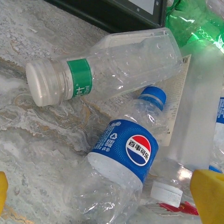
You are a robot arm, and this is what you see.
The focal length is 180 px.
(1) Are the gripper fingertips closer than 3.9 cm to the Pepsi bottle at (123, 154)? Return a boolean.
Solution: False
